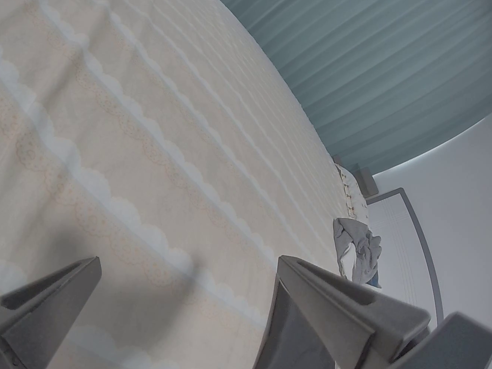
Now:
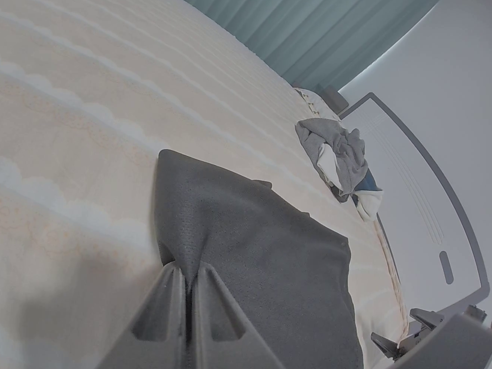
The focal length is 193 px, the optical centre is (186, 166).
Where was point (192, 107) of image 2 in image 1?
[290, 223]
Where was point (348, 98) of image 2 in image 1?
[379, 185]
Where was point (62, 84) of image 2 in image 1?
[241, 212]
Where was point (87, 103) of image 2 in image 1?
[253, 231]
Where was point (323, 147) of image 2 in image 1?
[349, 245]
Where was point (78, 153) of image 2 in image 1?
[252, 274]
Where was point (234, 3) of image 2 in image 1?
[308, 68]
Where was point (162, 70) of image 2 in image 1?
[277, 185]
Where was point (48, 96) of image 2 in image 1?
[236, 226]
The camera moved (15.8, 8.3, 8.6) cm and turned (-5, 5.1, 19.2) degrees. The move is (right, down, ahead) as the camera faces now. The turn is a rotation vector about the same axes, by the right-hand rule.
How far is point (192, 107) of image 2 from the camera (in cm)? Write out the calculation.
In image 1: (290, 223)
Lens distortion: too large to triangulate
Depth by eye ≈ 22.8 cm
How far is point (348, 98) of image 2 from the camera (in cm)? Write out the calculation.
In image 1: (379, 185)
Lens distortion: too large to triangulate
Depth by eye ≈ 126.8 cm
